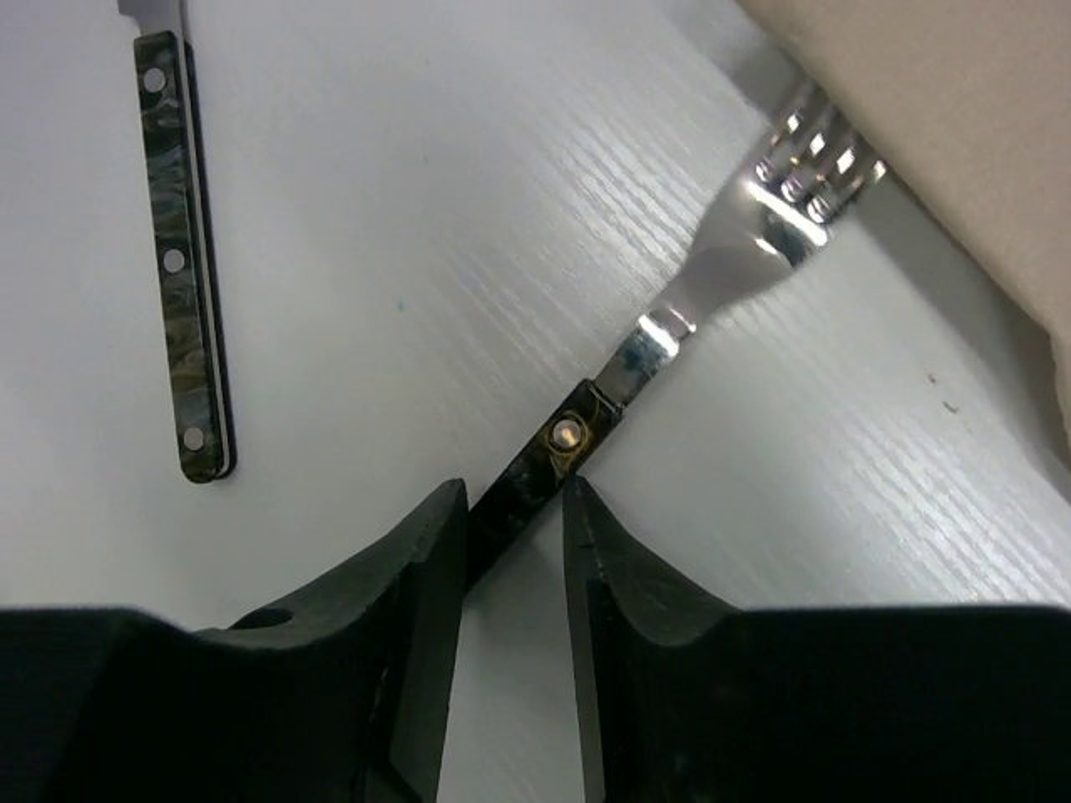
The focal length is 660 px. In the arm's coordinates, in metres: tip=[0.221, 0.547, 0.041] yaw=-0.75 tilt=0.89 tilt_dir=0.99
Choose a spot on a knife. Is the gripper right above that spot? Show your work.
Knife: pixel (181, 251)
Spot straight below the gripper: (520, 489)
Error right in the picture ≈ -0.084 m
Error up in the picture ≈ 0.060 m
Picture right, in the arm's axes = (cos(yaw), sin(yaw)) = (cos(-0.75), sin(-0.75)) = (0.732, -0.682)
Picture up, in the arm's axes = (-sin(yaw), cos(yaw)) = (0.682, 0.732)
Move = error right × picture right + error up × picture up = -0.084 × (0.732, -0.682) + 0.060 × (0.682, 0.732) = (-0.021, 0.101) m
Target = tip + move = (0.221, 0.547) + (-0.021, 0.101) = (0.200, 0.648) m
Distance to move = √((-0.021)² + 0.101²) = 0.103 m
Lined up (within 0.02 m)? 0.103 ≥ 0.02, so no
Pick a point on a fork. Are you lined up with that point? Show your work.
Fork: pixel (737, 251)
Spot straight below the gripper: (520, 489)
Error right in the picture ≈ 0.049 m
Error up in the picture ≈ 0.051 m
Picture right, in the arm's axes = (cos(yaw), sin(yaw)) = (cos(-0.75), sin(-0.75)) = (0.732, -0.682)
Picture up, in the arm's axes = (-sin(yaw), cos(yaw)) = (0.682, 0.732)
Move = error right × picture right + error up × picture up = 0.049 × (0.732, -0.682) + 0.051 × (0.682, 0.732) = (0.071, 0.004) m
Target = tip + move = (0.221, 0.547) + (0.071, 0.004) = (0.292, 0.551) m
Distance to move = √(0.071² + 0.004²) = 0.071 m
Lined up (within 0.02 m)? 0.071 ≥ 0.02, so no
